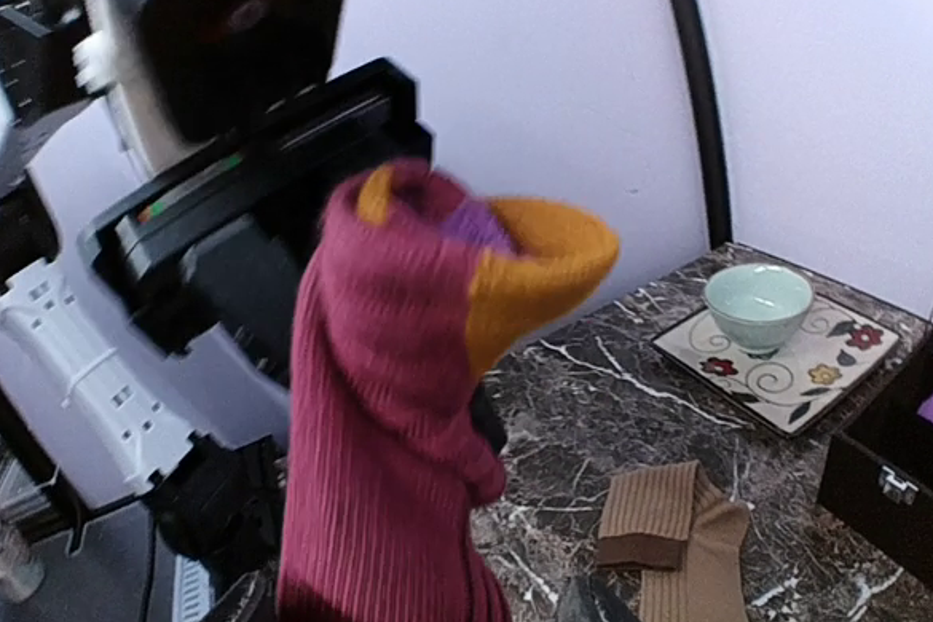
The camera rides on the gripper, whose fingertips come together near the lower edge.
Do we move right or left to line up with the tan-brown sock located at (x=680, y=554)?
[A] left
[B] right
[B] right
Gripper needs to face the red-maroon sock located at (x=385, y=466). What's the shift across and up/down?
[A] 0 inches to the left and 1 inch up
[B] 0 inches to the left and 1 inch down
[A] 0 inches to the left and 1 inch up
Along the approach direction, how far is the tan-brown sock located at (x=680, y=554) past the fingertips?
[A] 7 inches
[B] 15 inches
[C] 32 inches
[A] 7 inches
What's the depth of the red-maroon sock located at (x=385, y=466) in this frame?
[A] 2 inches
[B] 6 inches
[C] 4 inches
[C] 4 inches
